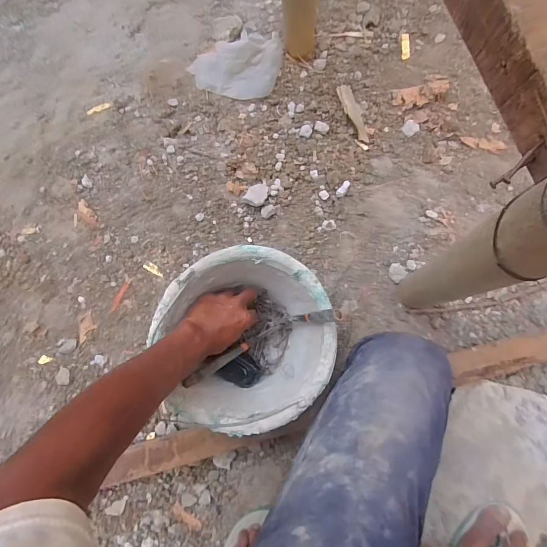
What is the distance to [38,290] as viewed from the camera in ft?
2.300

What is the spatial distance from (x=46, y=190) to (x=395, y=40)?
75.6cm

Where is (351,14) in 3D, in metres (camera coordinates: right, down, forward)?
(0.160, -0.527, 0.747)

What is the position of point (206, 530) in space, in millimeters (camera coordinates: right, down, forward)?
(-115, 444, 632)

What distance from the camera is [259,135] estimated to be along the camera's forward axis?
73.9 centimetres

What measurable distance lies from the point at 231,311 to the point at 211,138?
39.4 centimetres

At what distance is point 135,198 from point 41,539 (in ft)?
1.991

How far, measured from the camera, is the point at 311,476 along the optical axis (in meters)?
0.423

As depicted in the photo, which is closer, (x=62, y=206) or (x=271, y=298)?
(x=271, y=298)

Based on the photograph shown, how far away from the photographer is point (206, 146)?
748mm

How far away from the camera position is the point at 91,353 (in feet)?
2.242

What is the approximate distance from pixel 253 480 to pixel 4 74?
0.953 meters

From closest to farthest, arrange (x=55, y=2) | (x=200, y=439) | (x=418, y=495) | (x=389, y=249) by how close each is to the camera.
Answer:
(x=418, y=495), (x=200, y=439), (x=389, y=249), (x=55, y=2)

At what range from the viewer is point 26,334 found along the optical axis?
684 millimetres

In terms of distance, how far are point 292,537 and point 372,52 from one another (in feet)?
2.698

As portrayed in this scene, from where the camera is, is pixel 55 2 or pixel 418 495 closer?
pixel 418 495

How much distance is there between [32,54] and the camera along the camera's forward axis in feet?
2.592

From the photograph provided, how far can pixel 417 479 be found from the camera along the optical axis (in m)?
0.429

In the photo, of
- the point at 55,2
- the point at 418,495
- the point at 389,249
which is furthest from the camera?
the point at 55,2

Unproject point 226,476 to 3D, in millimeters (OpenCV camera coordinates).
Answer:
(-83, 357, 645)

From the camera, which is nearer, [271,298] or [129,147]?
[271,298]

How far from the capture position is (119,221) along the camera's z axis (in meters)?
0.721

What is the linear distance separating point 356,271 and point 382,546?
0.424 m
